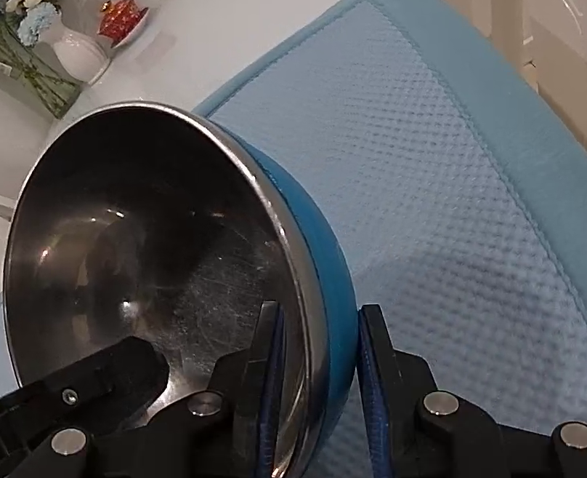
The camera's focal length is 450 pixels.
In this photo, does the point at (133, 375) lie less than 300 mm from the point the shot was taken from? Answer yes or no.
yes

The point at (583, 293) or the point at (123, 279): which one is farther away from the camera?
point at (123, 279)

Find the distance between the point at (158, 325) and the point at (237, 339). Answer in mm. Digits only.
31

Give the 3D distance separating the point at (259, 5) and the point at (583, 293). Answer in mm. Digits only.
480

Which is at a greater distance from the camera, the point at (237, 339) or the point at (259, 5)?
point at (259, 5)

The point at (158, 325) is how far from the camera (mm)? Digits only.
159

Say whether the point at (339, 453) is located less than 70 mm from the camera that shot this. Answer yes or no.
no

